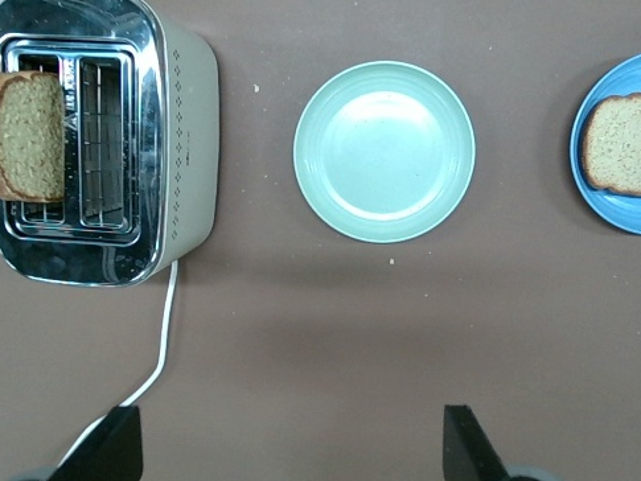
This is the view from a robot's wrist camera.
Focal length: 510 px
Input: Gust hitting the toaster on its centre-facing side: would it move left or right in the photo?
Output: left
Input: If the gripper closed right now aiming at the toaster, on which side of the toaster, from the camera's view, would the gripper close, right or left?
Output: right
